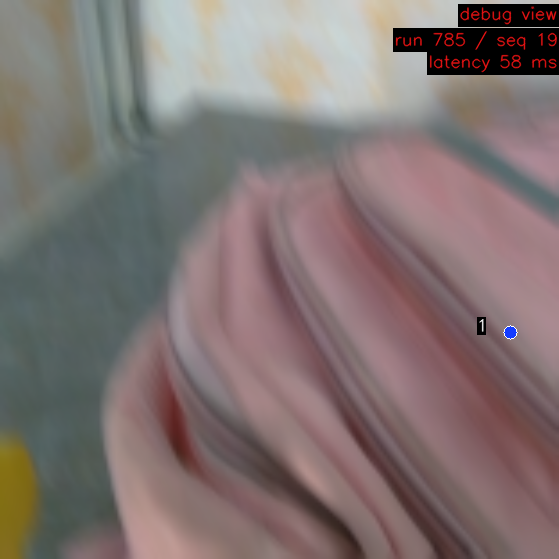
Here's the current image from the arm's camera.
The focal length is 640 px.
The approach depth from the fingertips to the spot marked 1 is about 6.7 centimetres.
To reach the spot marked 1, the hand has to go right.
